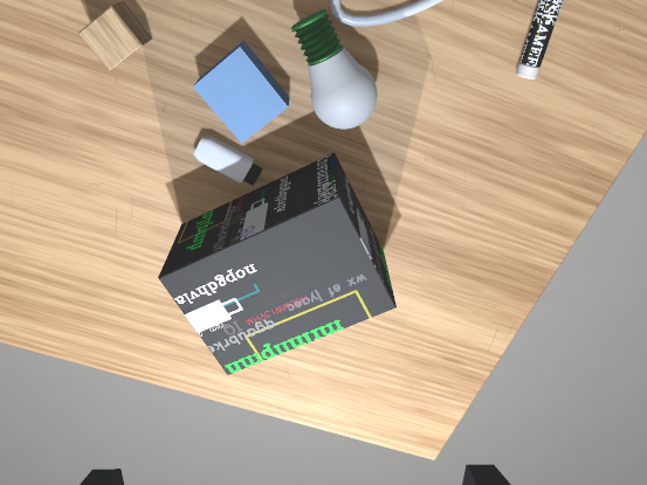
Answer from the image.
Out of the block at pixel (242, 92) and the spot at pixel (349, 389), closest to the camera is the block at pixel (242, 92).
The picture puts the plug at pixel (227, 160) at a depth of 0.43 m.
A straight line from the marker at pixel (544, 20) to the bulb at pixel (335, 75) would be 0.14 m long.
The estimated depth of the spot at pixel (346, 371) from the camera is 0.53 m.
